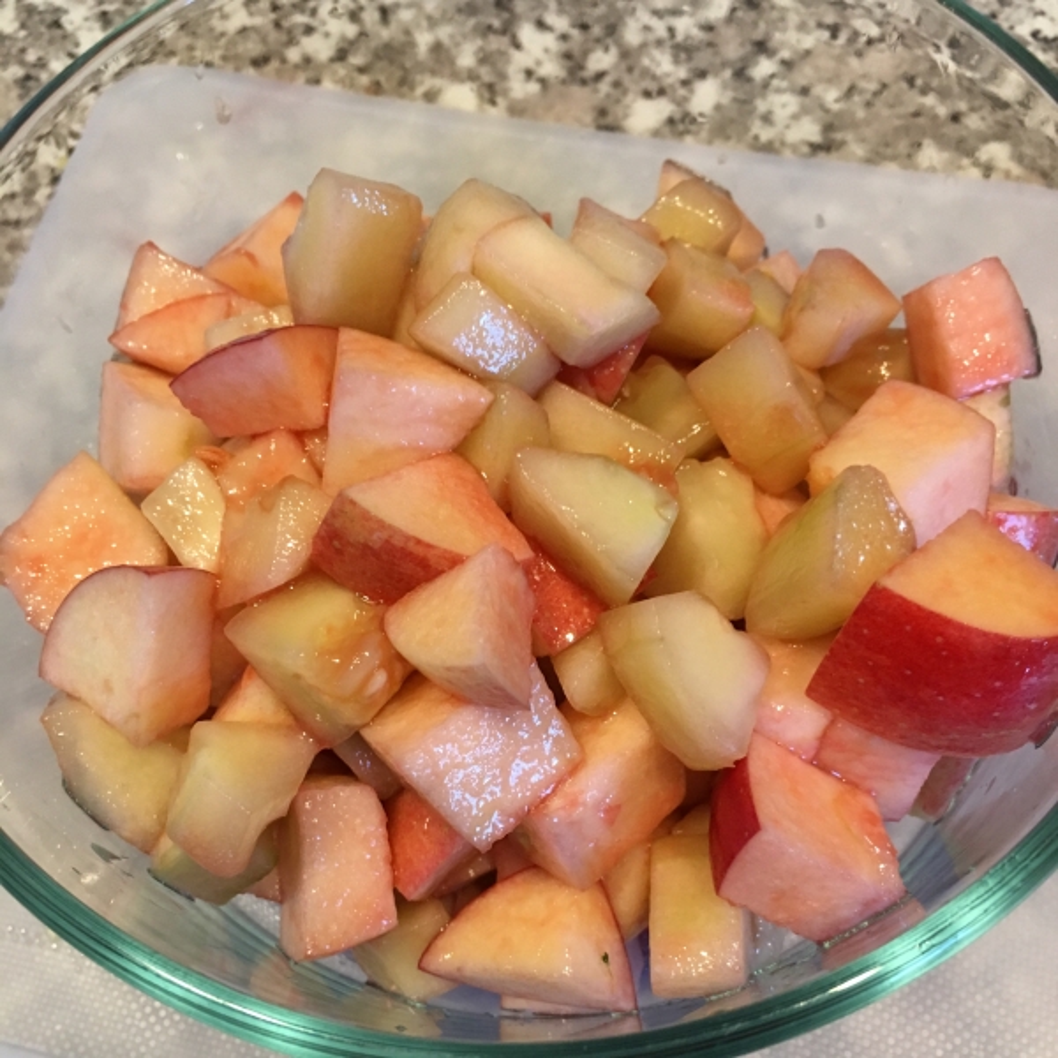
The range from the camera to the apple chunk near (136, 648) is 20.8 cm.
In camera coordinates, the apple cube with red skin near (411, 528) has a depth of 20.1 cm.
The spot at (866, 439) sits 21.6 cm from the camera.
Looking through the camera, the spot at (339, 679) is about 20.2 cm away.
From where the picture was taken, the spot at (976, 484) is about 21.4 cm away.
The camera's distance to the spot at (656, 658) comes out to 20.0 cm.
